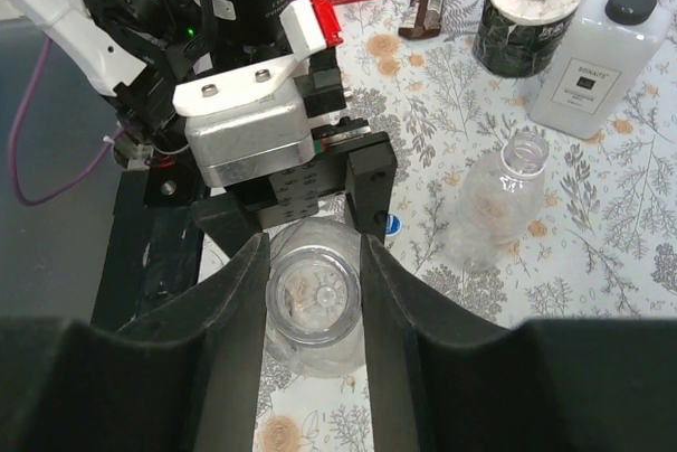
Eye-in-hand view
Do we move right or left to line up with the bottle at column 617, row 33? right
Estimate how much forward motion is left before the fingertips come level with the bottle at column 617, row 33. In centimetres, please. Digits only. 27.3
